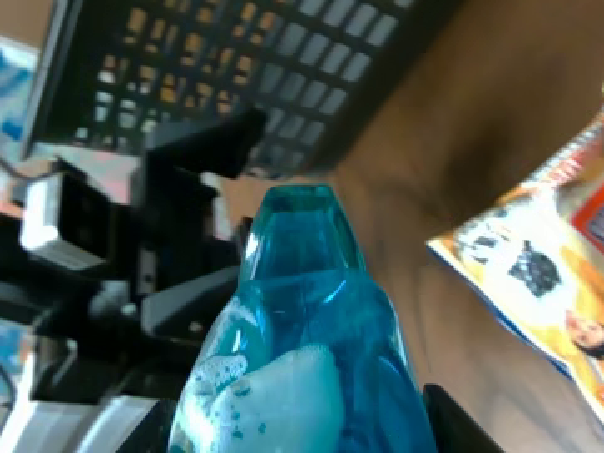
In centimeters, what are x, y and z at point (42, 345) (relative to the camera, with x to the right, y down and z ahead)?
(-19.5, 9.0, 39.7)

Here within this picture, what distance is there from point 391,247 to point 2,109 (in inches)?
28.02

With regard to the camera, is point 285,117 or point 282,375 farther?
point 285,117

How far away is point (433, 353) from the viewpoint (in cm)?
38.0

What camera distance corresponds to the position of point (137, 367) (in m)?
0.414

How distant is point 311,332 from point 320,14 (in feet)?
1.205

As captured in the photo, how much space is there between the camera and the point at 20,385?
16.52 inches

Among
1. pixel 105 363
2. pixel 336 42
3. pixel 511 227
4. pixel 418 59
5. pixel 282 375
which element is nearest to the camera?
pixel 282 375

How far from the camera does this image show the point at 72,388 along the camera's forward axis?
405 millimetres

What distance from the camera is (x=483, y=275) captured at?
281mm

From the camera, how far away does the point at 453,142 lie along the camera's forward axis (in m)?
0.414

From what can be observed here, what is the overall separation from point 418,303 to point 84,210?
24.3 cm

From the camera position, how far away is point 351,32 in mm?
428

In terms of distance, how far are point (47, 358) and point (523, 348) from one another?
0.331 metres

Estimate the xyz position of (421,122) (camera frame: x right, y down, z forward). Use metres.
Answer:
(0.098, -0.085, 0.449)

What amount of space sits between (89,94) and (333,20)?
19.0cm

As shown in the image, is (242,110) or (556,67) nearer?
(242,110)

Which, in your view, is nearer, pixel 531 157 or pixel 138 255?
pixel 138 255

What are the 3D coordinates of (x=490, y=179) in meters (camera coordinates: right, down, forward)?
(0.129, -0.032, 0.376)

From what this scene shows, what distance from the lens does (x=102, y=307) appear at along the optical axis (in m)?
0.372

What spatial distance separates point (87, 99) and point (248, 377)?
368mm

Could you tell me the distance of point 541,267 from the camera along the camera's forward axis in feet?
0.843

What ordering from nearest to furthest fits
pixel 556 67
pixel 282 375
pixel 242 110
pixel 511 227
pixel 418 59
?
pixel 282 375, pixel 511 227, pixel 242 110, pixel 556 67, pixel 418 59
